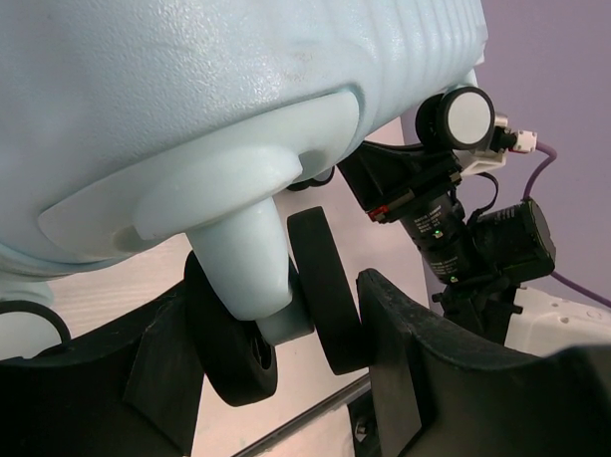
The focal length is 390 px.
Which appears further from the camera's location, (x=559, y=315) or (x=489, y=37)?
(x=489, y=37)

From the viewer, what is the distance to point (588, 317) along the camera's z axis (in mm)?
369

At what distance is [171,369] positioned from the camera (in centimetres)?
10.3

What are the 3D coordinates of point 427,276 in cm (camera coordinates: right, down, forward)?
(24.3, 9.6, 77.7)

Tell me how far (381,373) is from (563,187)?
72.3 centimetres

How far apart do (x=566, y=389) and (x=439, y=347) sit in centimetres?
3.5

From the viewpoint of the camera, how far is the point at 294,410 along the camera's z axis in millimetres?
422

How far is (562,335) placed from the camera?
368mm

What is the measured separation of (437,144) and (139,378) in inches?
12.85

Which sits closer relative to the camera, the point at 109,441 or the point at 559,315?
the point at 109,441

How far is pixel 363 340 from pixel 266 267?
0.038m

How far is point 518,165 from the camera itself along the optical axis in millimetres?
727

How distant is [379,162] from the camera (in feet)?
1.216

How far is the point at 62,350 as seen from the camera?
7.6cm

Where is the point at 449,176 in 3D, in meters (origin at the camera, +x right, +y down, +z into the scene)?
(0.131, -0.047, 0.356)

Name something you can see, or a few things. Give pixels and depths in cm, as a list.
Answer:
- black twin spinner wheel [321, 289]: 11.3 cm
- pale stem [243, 264]: 9.7 cm

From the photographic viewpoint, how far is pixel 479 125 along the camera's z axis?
13.02 inches

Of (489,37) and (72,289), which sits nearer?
(72,289)
